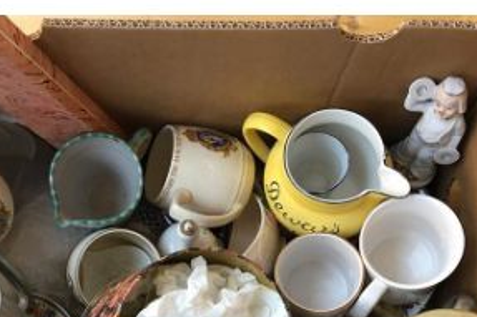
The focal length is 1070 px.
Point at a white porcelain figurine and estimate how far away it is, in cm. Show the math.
Pixel: (432, 128)
Edges: (413, 188), (449, 77)
Apparent span = √((449 − 413)² + (188 − 77)²) = 117 px
Physical span ≈ 9.2 cm
Distance from the camera = focal length × physical span / apparent span = 1070 × 9.2 / 117 = 84.1 cm
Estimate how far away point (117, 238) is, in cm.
87.6
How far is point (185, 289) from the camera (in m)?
0.74
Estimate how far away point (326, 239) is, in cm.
86.1
